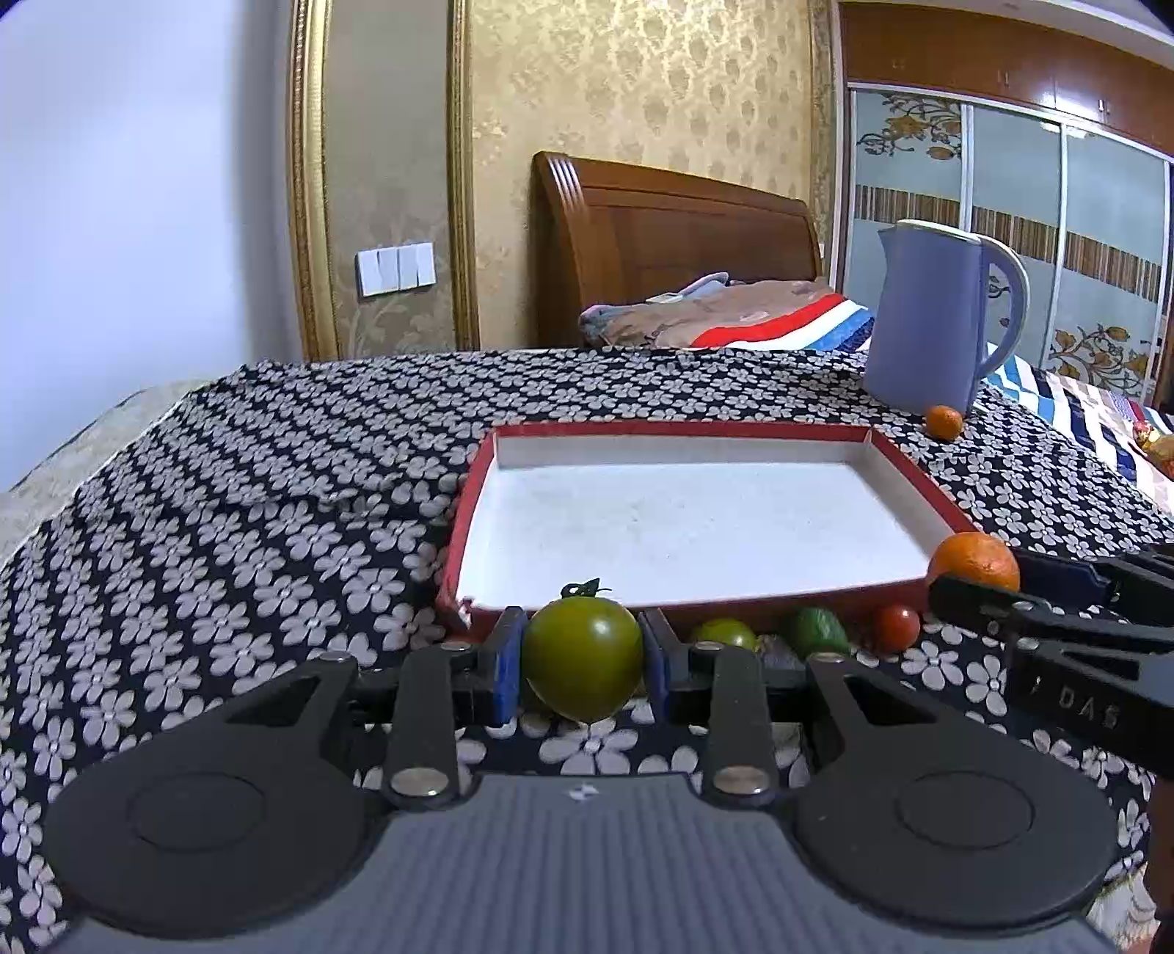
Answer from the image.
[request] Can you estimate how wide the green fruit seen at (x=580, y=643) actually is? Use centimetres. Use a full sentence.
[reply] The real-world width of the green fruit seen at (x=580, y=643) is close to 3.2 cm.
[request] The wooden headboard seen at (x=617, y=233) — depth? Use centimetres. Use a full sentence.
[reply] The picture puts the wooden headboard seen at (x=617, y=233) at a depth of 136.1 cm.
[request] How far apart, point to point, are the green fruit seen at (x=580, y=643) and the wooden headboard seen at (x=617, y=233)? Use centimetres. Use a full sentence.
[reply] A straight line from the green fruit seen at (x=580, y=643) to the wooden headboard seen at (x=617, y=233) would be 142.9 cm long.
